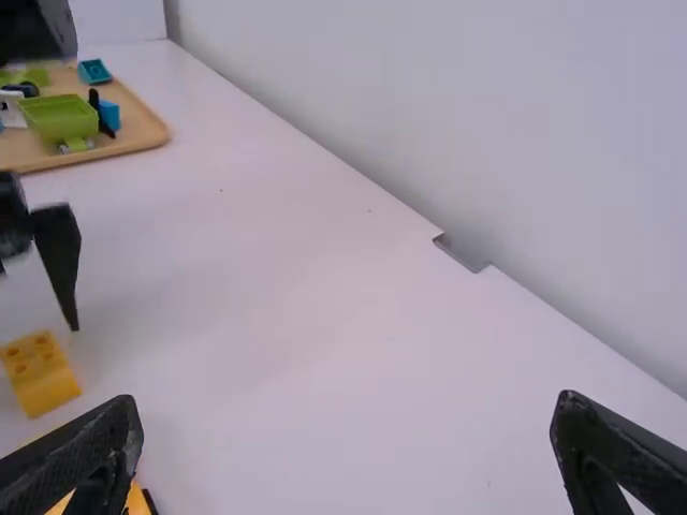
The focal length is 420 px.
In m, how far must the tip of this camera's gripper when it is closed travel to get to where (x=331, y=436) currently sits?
0.217

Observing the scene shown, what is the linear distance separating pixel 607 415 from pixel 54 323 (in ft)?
1.208

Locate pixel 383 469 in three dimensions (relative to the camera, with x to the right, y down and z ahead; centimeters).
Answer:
(2.6, 13.9, 28.2)

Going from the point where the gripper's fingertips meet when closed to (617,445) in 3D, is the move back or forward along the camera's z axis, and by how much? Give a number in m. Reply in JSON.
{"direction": "back", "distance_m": 0.023}

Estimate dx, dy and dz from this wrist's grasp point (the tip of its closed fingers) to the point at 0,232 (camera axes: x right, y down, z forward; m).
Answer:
(-0.174, -0.050, 0.115)

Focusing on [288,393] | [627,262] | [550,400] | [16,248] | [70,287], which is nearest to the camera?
[16,248]

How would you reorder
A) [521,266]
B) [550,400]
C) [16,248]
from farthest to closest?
[521,266] > [550,400] > [16,248]

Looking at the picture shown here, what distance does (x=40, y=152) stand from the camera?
1.568 feet

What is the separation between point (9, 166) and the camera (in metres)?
0.432

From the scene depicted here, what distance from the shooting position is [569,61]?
36.4cm

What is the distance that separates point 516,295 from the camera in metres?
0.439

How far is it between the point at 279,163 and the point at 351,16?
0.662ft

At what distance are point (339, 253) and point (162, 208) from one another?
0.194 metres

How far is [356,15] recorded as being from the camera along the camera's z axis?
1.681ft

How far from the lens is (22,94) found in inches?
19.29

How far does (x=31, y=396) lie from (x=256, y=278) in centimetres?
18.8

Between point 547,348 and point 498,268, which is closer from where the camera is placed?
point 547,348

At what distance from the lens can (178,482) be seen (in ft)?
0.839

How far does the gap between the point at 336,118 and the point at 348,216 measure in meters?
0.187

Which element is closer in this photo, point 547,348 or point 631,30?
point 631,30

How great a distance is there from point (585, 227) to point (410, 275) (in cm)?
17.3

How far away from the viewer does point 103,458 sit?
0.081m

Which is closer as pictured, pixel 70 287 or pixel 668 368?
pixel 70 287

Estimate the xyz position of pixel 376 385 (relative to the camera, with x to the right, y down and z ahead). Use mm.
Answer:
(25, 96, 329)

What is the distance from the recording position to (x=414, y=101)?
19.52 inches

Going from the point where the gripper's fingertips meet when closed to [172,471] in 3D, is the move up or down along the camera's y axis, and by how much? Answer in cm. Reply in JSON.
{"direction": "down", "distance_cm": 9.5}

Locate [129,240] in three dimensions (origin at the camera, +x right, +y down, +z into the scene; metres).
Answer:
(-0.207, -0.021, 0.402)
